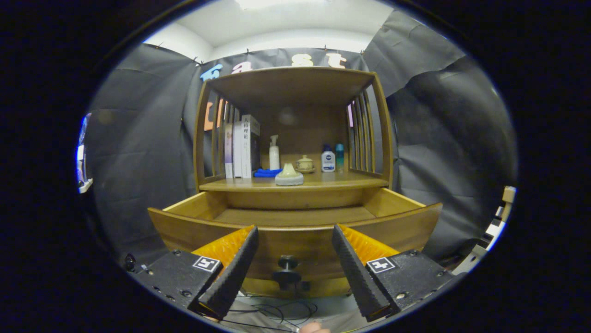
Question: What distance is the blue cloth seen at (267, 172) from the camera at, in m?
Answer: 0.552

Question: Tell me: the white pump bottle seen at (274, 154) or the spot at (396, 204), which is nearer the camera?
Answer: spot at (396, 204)

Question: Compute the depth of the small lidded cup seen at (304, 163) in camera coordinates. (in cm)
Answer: 61.9

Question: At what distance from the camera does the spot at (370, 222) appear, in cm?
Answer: 16.0

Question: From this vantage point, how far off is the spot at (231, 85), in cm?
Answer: 39.9

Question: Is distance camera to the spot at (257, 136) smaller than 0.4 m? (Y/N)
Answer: N

